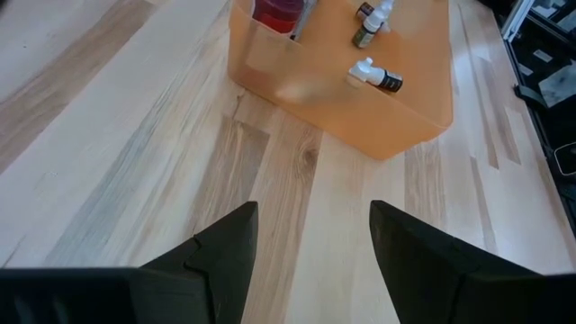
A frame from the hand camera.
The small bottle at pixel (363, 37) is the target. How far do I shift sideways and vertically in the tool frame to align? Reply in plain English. The alignment correction needed for the small bottle at pixel (363, 37) in the gripper frame is 7.4 cm to the right and 8.0 cm up.
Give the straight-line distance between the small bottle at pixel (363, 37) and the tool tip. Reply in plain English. The straight-line distance between the gripper tips and the small bottle at pixel (363, 37) is 29.4 cm.
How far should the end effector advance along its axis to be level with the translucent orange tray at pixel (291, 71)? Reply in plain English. The remaining forward travel before the fingers are even with the translucent orange tray at pixel (291, 71) is 12.9 cm.
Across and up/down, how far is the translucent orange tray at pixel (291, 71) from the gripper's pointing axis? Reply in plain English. To center the translucent orange tray at pixel (291, 71) on the tool axis, the gripper moves 1.0 cm to the left and 4.7 cm up.
